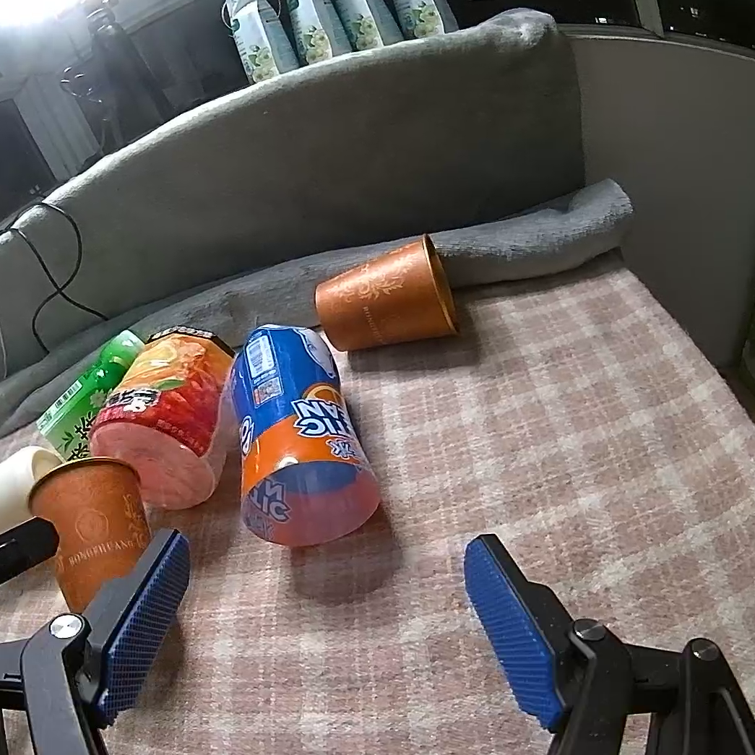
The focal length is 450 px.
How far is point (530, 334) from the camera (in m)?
0.27
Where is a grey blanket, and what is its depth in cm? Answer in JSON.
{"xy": [563, 234], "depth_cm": 27.4}
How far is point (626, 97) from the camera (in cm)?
23.4
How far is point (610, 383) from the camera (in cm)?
22.2
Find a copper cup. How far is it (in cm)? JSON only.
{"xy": [394, 299], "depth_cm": 26.4}
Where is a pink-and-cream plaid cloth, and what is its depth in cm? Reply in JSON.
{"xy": [326, 719], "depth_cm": 15.9}
